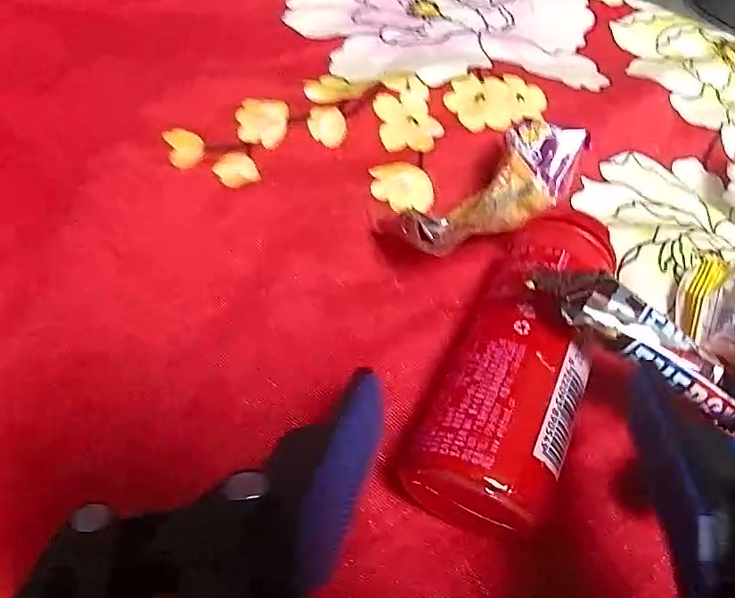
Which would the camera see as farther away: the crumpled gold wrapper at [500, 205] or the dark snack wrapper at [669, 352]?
The crumpled gold wrapper

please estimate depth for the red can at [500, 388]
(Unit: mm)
120 millimetres

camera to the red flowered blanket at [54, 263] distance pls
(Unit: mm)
138 millimetres

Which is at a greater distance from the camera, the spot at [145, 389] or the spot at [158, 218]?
The spot at [158, 218]

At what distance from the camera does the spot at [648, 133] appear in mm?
218 millimetres

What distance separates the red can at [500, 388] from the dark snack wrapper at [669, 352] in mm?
43 millimetres

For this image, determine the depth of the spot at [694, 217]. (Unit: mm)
200 millimetres

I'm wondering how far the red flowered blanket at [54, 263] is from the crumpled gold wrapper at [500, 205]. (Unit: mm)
135 millimetres

